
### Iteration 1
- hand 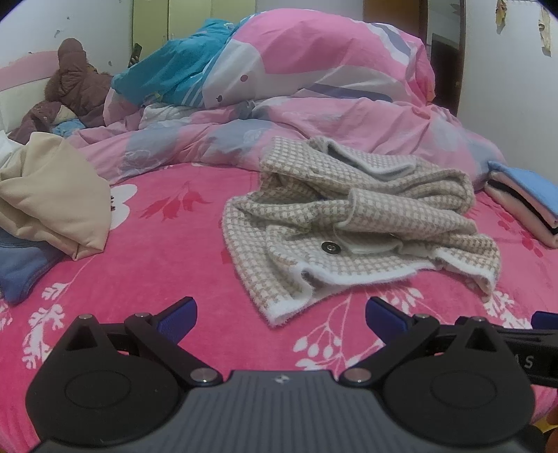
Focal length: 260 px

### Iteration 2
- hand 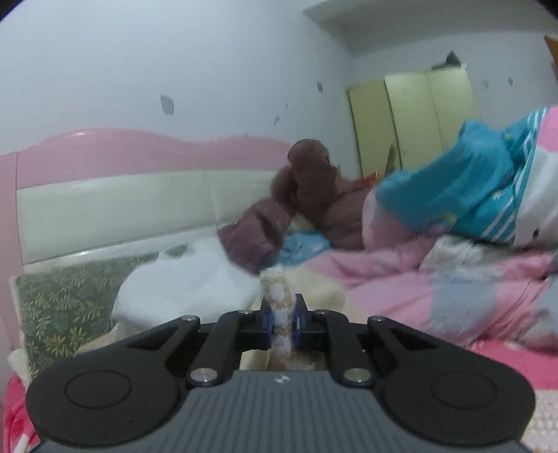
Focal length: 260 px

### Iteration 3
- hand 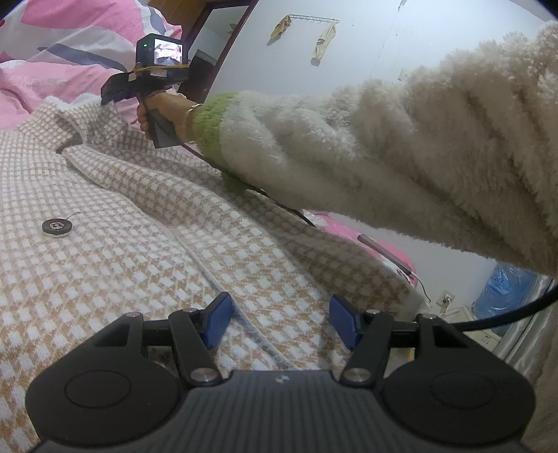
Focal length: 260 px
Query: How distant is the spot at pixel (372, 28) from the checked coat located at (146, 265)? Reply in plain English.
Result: As the crow flies, the checked coat located at (146, 265) to the spot at pixel (372, 28) is 1.915 meters.
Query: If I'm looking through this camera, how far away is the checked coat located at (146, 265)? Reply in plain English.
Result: The camera is separated from the checked coat located at (146, 265) by 0.165 meters.
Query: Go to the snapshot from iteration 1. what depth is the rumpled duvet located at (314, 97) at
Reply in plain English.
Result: The camera sees the rumpled duvet located at (314, 97) at a depth of 0.636 meters.
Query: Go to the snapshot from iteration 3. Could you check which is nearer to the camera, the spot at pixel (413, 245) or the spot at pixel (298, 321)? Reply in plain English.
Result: Between the spot at pixel (413, 245) and the spot at pixel (298, 321), the one more in the foreground is the spot at pixel (298, 321).
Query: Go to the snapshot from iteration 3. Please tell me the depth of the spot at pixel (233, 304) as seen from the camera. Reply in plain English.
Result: The image puts the spot at pixel (233, 304) at a depth of 0.158 meters.
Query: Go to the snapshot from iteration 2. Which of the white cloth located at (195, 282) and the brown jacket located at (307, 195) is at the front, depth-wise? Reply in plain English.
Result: Depth-wise, of the white cloth located at (195, 282) and the brown jacket located at (307, 195), the nearer is the white cloth.
